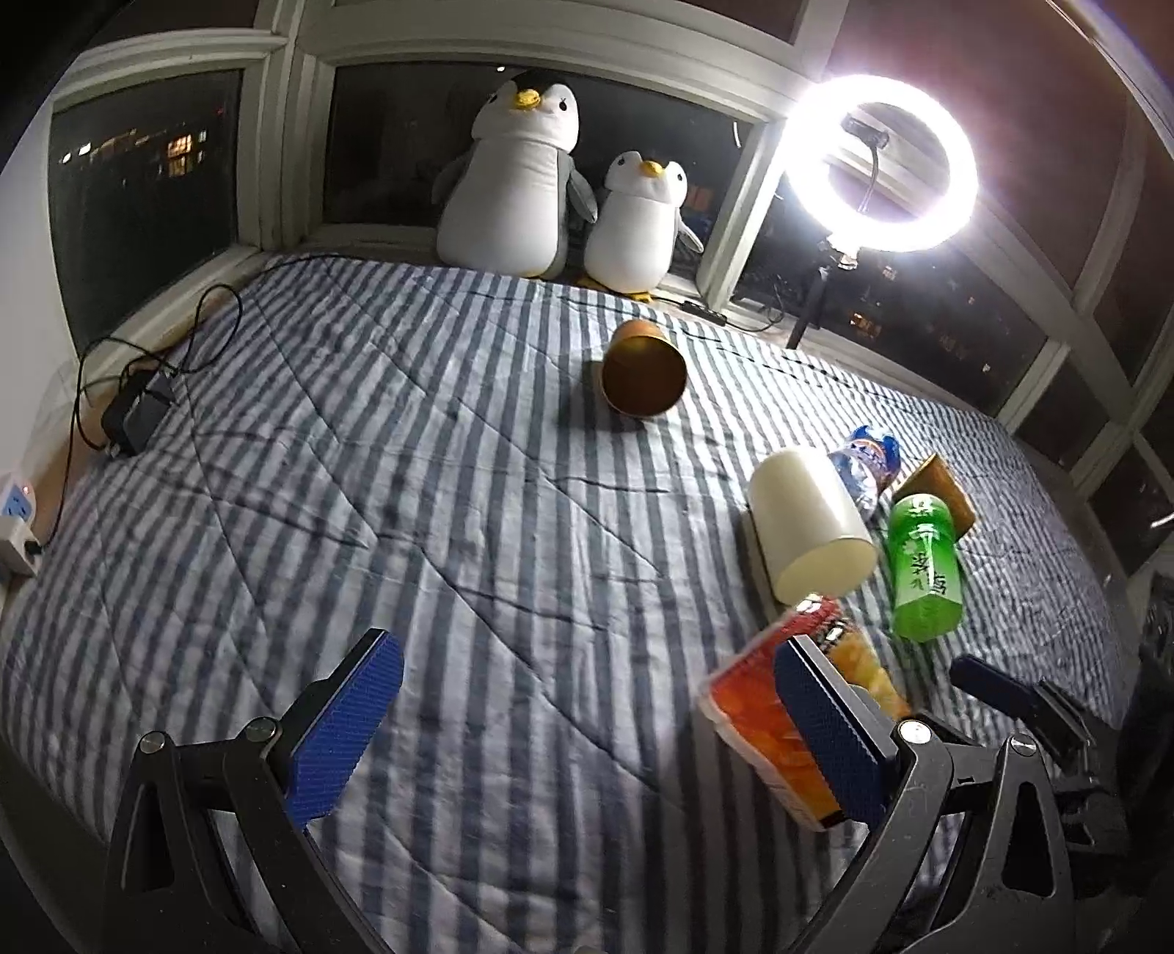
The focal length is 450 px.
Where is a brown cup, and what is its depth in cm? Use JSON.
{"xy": [644, 368], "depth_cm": 36.4}
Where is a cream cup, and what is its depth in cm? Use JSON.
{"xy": [811, 529], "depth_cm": 25.4}
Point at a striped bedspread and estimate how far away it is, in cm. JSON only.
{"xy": [367, 514], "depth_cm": 25.5}
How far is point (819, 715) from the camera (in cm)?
8.3
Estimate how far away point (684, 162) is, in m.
0.530
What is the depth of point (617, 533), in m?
0.297
